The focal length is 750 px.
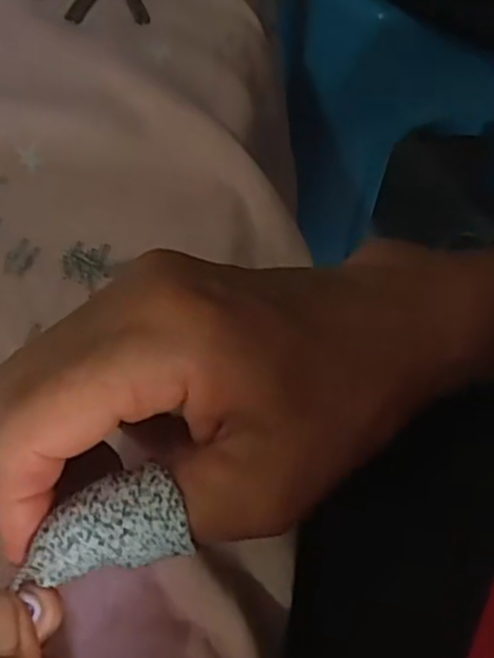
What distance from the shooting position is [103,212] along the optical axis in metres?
0.319

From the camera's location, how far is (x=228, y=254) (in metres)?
0.313

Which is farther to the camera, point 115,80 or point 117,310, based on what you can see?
point 115,80

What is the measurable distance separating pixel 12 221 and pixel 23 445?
0.165m

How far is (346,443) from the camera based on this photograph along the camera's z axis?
0.647 ft

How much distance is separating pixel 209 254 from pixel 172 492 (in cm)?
14.1

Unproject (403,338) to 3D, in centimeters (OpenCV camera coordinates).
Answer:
(4.3, 0.3, 21.1)

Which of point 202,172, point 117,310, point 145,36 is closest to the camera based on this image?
point 117,310

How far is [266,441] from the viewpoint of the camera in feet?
0.628

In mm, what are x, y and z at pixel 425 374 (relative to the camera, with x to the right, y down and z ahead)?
(50, 13, 213)

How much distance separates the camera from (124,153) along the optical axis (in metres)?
0.331

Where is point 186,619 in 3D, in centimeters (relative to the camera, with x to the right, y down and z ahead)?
(-1.9, 9.0, 23.7)

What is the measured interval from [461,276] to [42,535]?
0.141 meters

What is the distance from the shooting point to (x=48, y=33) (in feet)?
1.219

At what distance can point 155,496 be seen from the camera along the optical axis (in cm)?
18.8

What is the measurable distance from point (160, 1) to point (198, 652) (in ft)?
1.036

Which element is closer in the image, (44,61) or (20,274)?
(20,274)

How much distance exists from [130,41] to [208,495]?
263 millimetres

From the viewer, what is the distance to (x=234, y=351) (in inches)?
7.12

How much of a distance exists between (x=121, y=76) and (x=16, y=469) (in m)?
0.227

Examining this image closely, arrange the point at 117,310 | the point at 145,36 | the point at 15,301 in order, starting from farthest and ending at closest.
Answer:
the point at 145,36
the point at 15,301
the point at 117,310

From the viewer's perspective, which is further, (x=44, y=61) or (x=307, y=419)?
(x=44, y=61)

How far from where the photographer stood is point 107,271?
30.5 cm
